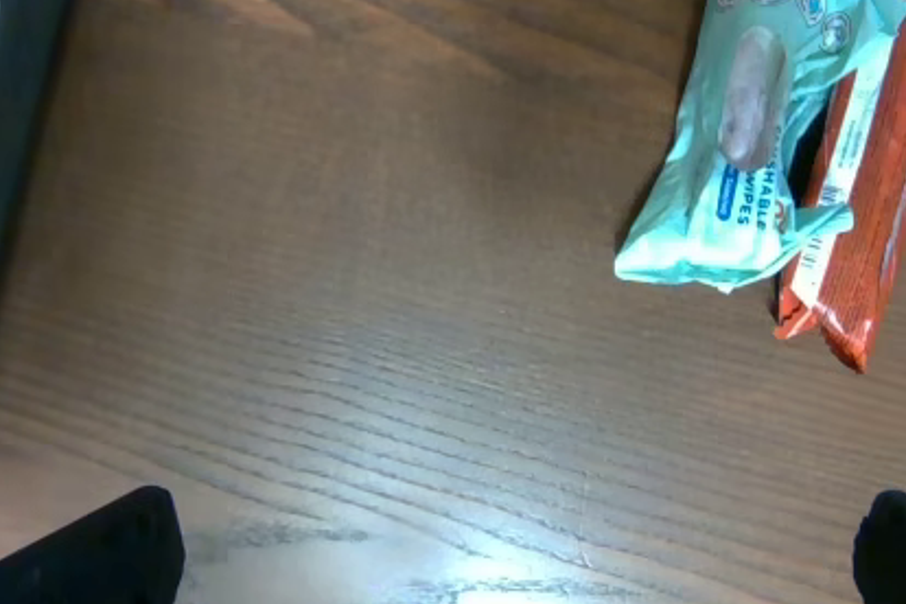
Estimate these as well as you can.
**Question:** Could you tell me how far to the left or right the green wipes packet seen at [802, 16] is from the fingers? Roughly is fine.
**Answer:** Right by 9 cm

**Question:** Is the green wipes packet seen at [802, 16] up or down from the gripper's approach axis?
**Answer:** Up

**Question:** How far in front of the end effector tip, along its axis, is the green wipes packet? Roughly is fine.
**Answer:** 17 cm

